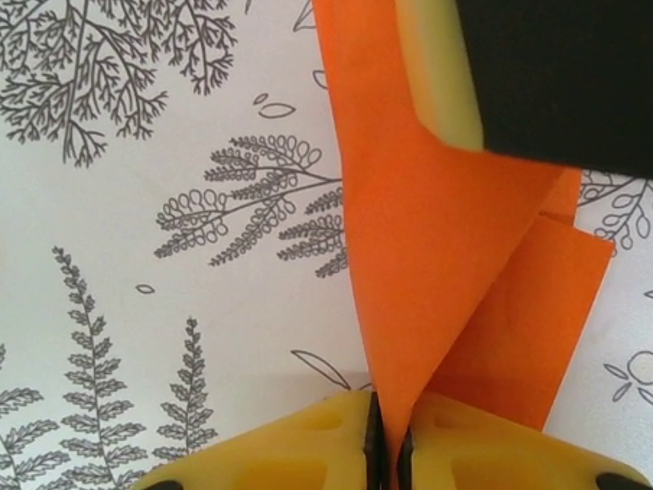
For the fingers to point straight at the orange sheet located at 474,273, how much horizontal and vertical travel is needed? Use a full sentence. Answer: The planar move that aligns the end effector with the orange sheet located at 474,273 is 1.0 cm to the right and 3.4 cm up.
